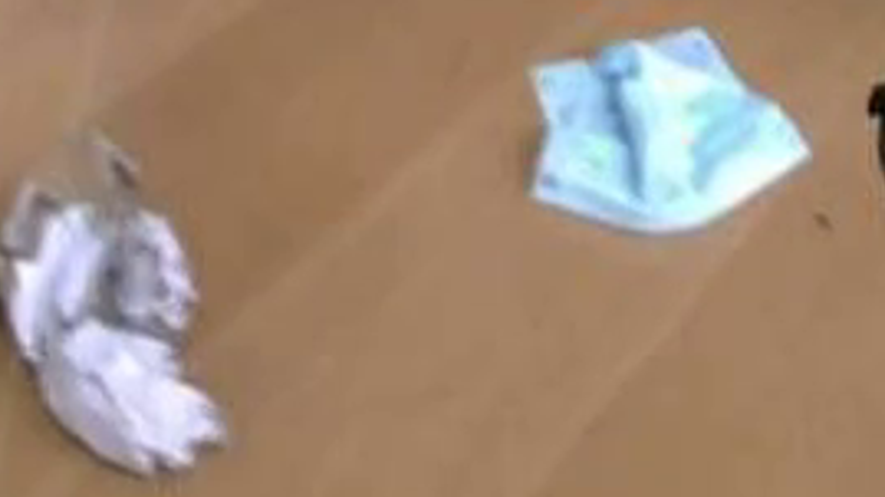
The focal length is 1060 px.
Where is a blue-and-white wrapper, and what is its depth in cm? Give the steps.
Pixel: (666, 123)
Opposite edges: (538, 156), (788, 112)
Size in pixels = sqrt((788 - 538)**2 + (156 - 112)**2) = 254 px
True size ~ 14.8 cm
Distance from the camera = focal length * true size / size in pixels = 1060 * 14.8 / 254 = 61.8 cm
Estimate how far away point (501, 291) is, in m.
0.534
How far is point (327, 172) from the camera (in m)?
0.578
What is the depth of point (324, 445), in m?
0.487
